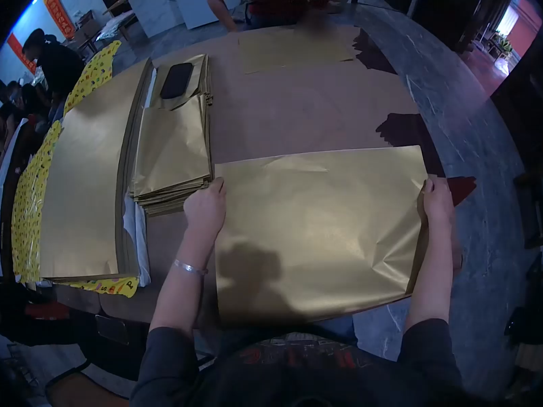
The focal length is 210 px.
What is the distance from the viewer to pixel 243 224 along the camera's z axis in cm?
40.2

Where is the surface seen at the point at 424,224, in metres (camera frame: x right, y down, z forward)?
(0.324, 0.045, 0.355)

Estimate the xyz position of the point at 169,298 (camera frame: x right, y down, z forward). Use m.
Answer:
(-0.168, 0.153, 0.285)

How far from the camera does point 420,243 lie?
0.35m

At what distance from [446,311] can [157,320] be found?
49.8cm

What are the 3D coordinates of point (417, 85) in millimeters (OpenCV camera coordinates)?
(1094, -903, 1096)

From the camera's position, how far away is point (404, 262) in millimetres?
354

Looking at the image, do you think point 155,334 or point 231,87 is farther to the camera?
point 231,87

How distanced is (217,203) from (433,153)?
0.55 meters

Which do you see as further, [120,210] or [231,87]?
[231,87]

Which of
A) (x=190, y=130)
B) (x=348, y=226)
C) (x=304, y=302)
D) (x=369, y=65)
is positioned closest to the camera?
(x=304, y=302)

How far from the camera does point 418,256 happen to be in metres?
0.34

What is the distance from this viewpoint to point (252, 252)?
1.251ft

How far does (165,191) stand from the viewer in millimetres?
388

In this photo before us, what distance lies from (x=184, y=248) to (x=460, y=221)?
1209 millimetres

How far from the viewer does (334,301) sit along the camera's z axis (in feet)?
1.12

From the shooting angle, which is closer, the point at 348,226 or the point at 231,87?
the point at 348,226

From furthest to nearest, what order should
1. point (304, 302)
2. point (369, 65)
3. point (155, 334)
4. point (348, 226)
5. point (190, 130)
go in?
point (369, 65) > point (190, 130) > point (348, 226) > point (304, 302) > point (155, 334)

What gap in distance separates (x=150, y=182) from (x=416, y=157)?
61.0cm

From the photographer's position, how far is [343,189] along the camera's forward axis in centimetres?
41.5

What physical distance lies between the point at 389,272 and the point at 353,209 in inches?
5.95

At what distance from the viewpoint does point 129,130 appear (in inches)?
16.50

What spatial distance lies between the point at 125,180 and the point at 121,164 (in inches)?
1.51
